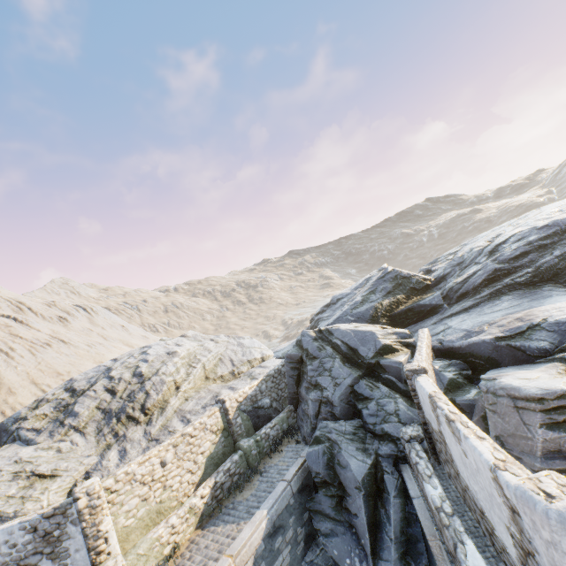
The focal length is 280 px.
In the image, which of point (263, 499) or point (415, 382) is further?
point (263, 499)

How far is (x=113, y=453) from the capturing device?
44.3ft

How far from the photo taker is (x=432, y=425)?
8734 millimetres

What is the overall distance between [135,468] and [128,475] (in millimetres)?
278

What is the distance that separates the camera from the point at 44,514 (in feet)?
27.8

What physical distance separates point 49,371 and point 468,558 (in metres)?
49.3

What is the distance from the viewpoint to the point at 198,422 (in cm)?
1227

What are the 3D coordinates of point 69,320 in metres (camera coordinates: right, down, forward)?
(-47.73, 8.40, 63.25)

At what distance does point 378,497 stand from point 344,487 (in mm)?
1287

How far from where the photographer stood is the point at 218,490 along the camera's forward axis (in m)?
11.2

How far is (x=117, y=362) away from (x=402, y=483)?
68.0ft

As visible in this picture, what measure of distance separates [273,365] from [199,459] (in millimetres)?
8473

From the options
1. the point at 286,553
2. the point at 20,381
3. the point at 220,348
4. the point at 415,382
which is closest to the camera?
the point at 415,382

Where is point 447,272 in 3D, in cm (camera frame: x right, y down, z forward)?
(1147, -71, 1978)

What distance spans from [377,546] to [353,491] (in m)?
1.62

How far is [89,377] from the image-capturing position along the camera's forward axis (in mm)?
20516

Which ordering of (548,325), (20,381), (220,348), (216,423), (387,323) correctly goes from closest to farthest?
(548,325) < (216,423) < (387,323) < (220,348) < (20,381)

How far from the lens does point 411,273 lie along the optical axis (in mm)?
20047

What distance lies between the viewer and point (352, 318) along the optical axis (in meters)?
17.7

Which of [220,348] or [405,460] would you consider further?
[220,348]

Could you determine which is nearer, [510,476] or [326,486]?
[510,476]

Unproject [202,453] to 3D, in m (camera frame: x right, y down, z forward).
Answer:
(-3.40, 7.23, 12.02)

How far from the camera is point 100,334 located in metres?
63.6
